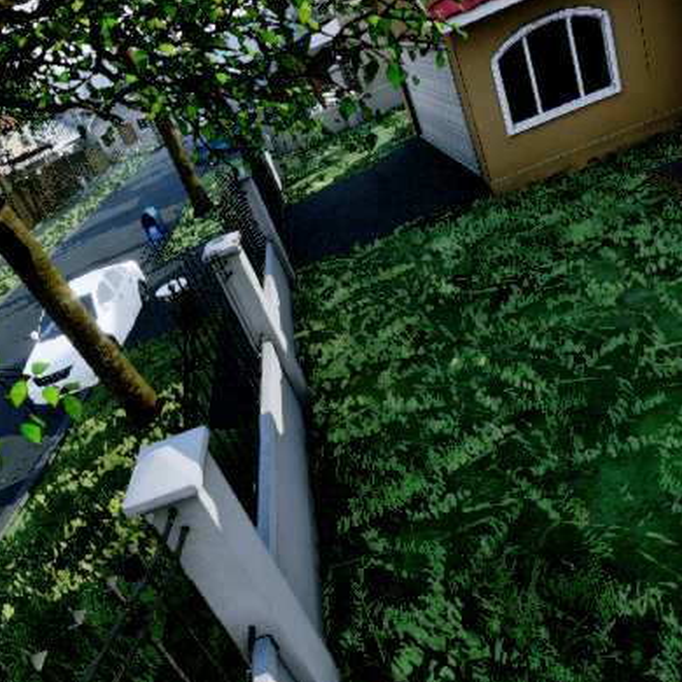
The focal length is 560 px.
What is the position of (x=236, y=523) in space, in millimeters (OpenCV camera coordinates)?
(-643, 1073, 3484)

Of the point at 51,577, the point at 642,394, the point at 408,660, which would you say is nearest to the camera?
the point at 408,660

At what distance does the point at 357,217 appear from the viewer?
40.9 ft

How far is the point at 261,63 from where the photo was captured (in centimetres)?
453

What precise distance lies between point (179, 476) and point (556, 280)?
6.19m

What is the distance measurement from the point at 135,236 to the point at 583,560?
757 inches

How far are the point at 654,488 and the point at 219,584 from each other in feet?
12.0

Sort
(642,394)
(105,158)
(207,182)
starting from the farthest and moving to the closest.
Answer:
(105,158)
(207,182)
(642,394)

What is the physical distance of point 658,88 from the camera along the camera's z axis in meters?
9.67

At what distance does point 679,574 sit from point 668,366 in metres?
2.15

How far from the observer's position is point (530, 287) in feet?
25.7

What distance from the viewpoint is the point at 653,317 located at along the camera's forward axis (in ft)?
21.3

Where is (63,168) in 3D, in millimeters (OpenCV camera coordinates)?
(-20229, -12612, 37924)

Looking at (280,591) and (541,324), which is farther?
(541,324)

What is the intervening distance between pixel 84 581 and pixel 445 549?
13.0ft

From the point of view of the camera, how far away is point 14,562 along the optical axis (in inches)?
276

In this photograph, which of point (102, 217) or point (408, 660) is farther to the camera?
point (102, 217)

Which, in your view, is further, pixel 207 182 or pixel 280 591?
pixel 207 182

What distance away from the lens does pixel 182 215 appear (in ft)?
64.4

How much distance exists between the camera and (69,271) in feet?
63.6

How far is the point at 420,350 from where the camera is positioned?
23.7 feet

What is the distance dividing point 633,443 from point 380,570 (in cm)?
245

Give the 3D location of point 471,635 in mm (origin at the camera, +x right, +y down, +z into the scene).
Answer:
(958, 2191, 4662)
